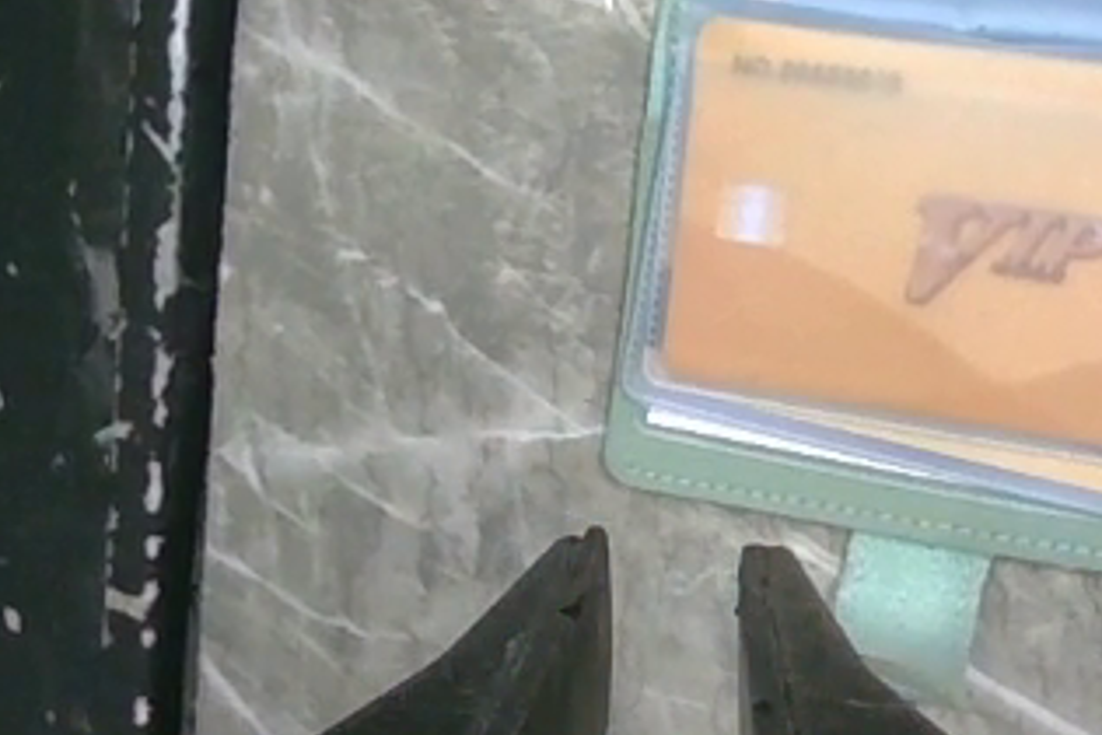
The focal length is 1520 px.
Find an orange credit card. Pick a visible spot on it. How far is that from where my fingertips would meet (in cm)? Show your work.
Where the fingertips would meet: at (664, 579), depth ≈ 14.9 cm
Orange credit card: at (977, 222), depth ≈ 22.0 cm
Ahead = object depth − fingertip depth = 22.0 − 14.9 = 7.1 cm
Right of the fingertips ≈ 4.2 cm
Down from the fingertips ≈ -4.3 cm
Distance = √(ahead² + right² + down²) = √(7.1² + 4.2² + (-4.3)²) = 9.3 cm
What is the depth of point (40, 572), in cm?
27.7
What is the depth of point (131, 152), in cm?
25.8
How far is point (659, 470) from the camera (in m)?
0.244
